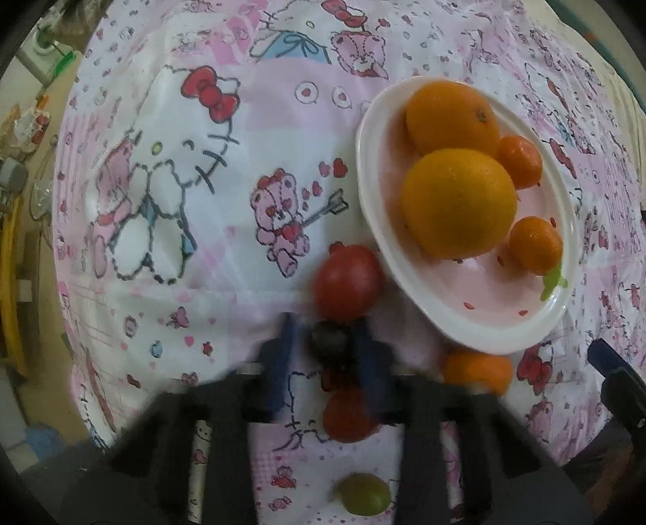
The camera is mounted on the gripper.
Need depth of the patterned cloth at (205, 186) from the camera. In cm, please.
11.0 centimetres

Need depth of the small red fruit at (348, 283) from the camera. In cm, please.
10.7 centimetres

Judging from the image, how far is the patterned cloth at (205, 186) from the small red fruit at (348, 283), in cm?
8.4 centimetres

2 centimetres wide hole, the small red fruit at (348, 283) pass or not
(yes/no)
No

